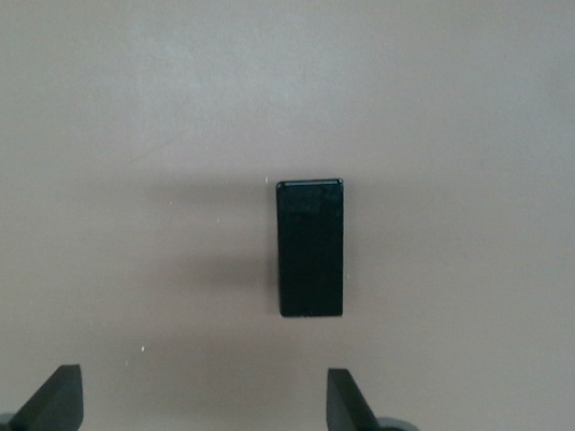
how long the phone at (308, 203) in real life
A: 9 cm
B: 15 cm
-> B
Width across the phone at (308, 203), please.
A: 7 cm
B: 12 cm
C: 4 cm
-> A
